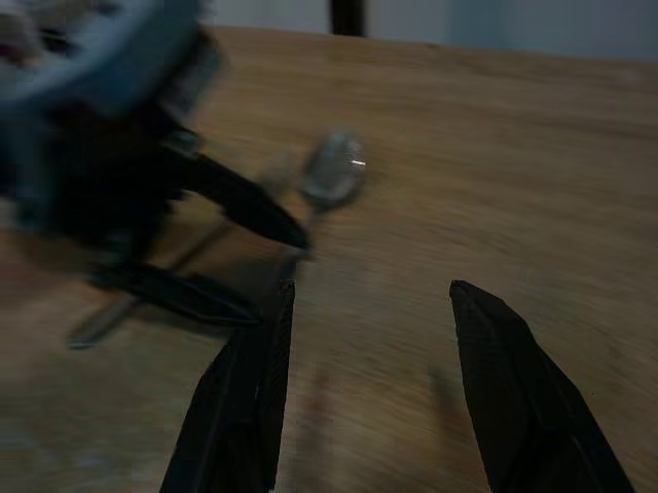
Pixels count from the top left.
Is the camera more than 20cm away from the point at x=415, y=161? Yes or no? Yes.
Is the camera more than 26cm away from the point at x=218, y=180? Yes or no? No.
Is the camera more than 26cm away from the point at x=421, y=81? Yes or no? Yes.
